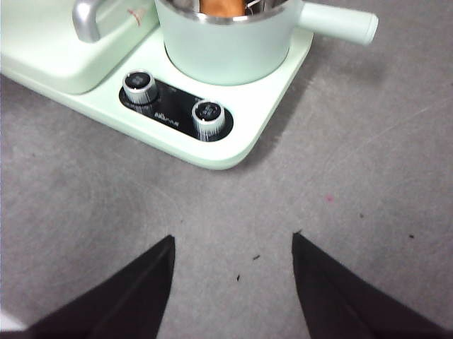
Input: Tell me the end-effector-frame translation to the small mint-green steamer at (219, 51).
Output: Left: 1.3 centimeters, up: 6.6 centimeters, forward: 23.9 centimeters.
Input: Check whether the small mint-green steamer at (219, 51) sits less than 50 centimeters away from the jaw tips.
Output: Yes.
